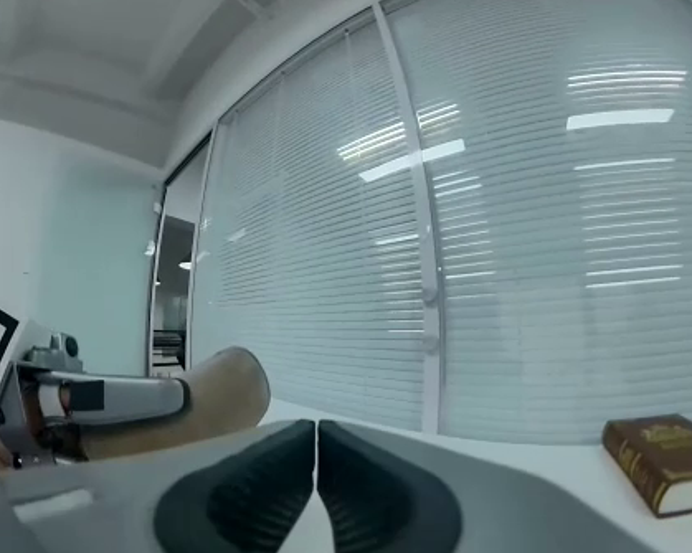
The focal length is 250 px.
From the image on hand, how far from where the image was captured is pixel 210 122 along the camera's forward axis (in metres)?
1.36

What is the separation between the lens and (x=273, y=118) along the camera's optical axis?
1036 mm

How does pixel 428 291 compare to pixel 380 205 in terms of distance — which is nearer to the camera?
pixel 428 291

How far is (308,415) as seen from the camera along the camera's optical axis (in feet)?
1.99

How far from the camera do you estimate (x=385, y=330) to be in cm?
58.6

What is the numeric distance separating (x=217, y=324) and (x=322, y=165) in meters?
0.77

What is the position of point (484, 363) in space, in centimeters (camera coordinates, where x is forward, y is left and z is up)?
(45.9, -28.5, -17.2)

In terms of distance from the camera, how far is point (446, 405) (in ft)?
1.56

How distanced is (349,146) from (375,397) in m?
0.73

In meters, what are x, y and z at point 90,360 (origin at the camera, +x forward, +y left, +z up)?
(1.231, 1.899, -0.602)

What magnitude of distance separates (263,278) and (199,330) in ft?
1.73

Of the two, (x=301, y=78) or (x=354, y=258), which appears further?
(x=301, y=78)

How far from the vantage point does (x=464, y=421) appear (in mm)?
451

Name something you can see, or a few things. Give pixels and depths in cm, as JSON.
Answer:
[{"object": "case", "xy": [202, 392], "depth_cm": 16.1}]

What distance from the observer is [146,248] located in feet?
5.63

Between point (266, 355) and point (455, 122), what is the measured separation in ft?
2.91

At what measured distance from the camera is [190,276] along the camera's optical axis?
1.17 meters
